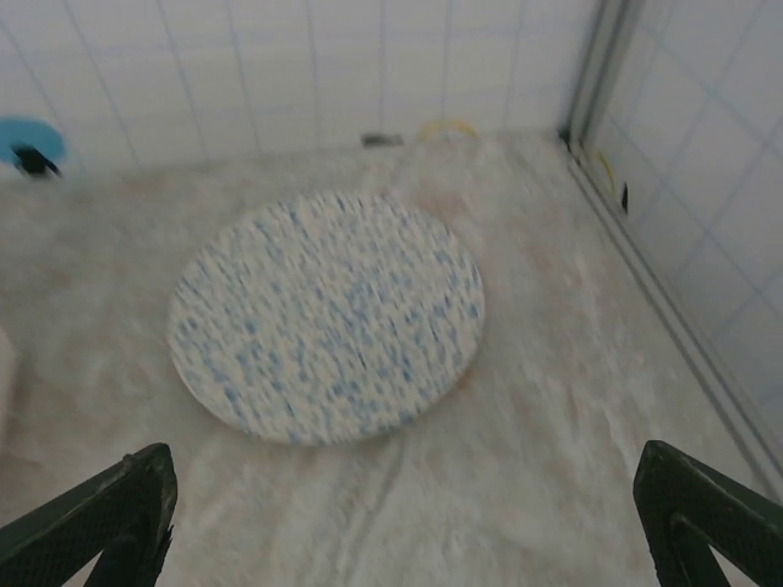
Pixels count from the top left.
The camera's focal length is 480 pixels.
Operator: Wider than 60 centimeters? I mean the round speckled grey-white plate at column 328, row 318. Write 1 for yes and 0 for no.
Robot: 0
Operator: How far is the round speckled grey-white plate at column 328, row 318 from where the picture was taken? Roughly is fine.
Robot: 38 centimeters.
